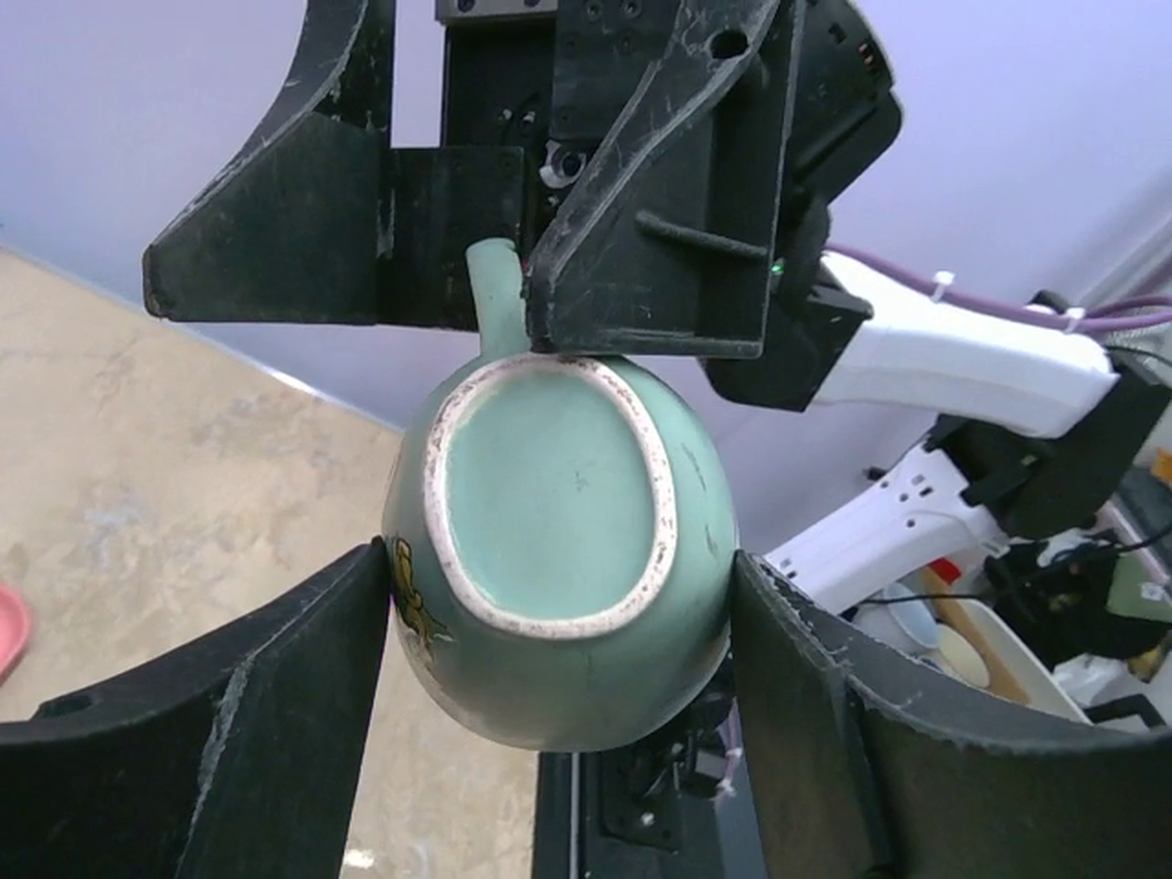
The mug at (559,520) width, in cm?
6.2 centimeters.
